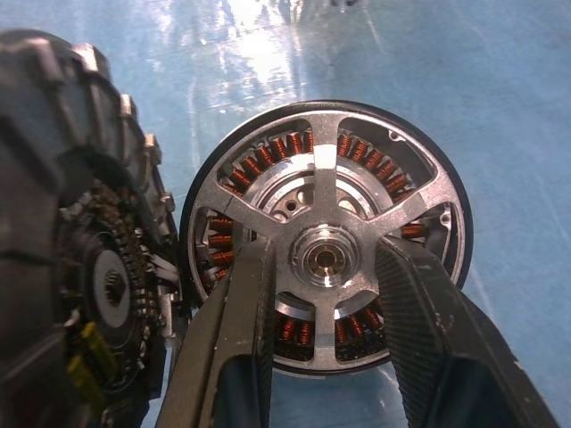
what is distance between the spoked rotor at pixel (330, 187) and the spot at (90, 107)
6.2 centimetres

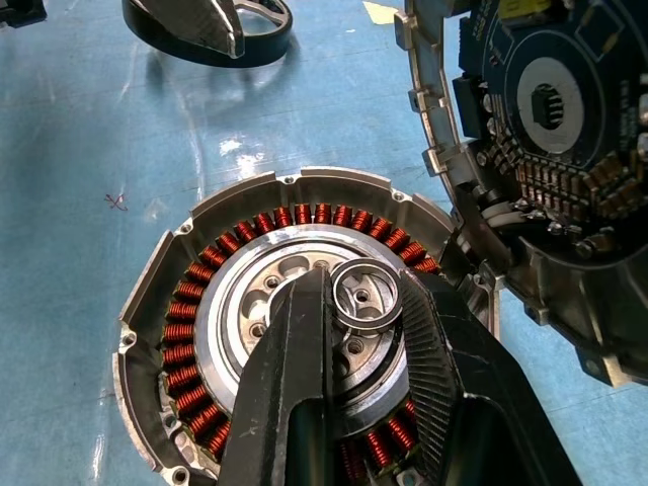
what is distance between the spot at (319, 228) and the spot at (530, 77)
6.8 centimetres

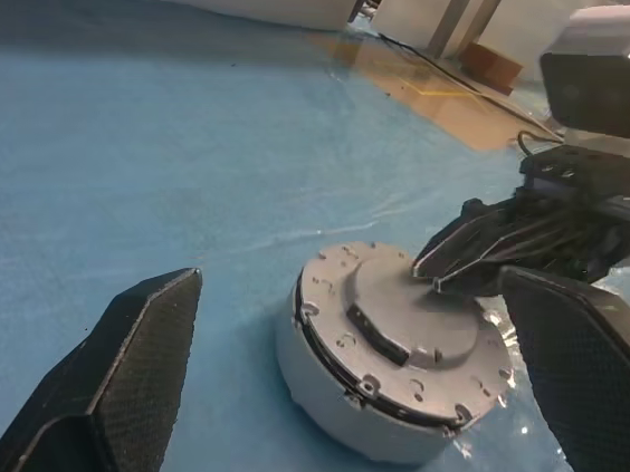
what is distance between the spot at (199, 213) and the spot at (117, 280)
7.1 centimetres

